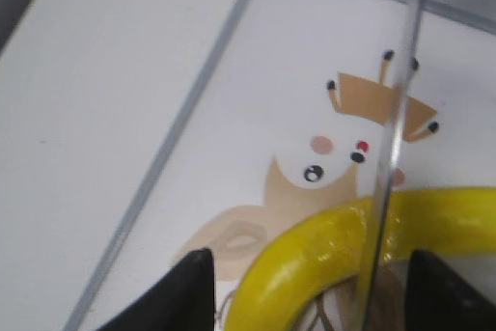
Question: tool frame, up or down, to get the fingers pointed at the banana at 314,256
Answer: down

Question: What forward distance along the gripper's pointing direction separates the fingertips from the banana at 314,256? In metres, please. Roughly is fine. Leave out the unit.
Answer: 0.10

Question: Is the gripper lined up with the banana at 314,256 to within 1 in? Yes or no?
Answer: no

